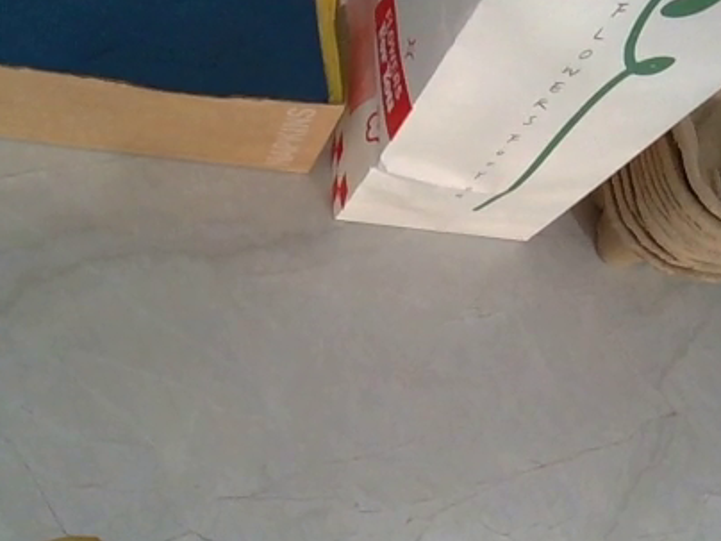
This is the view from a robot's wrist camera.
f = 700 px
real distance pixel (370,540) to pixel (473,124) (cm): 18
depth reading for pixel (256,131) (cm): 31
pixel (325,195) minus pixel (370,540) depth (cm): 6
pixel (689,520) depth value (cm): 35
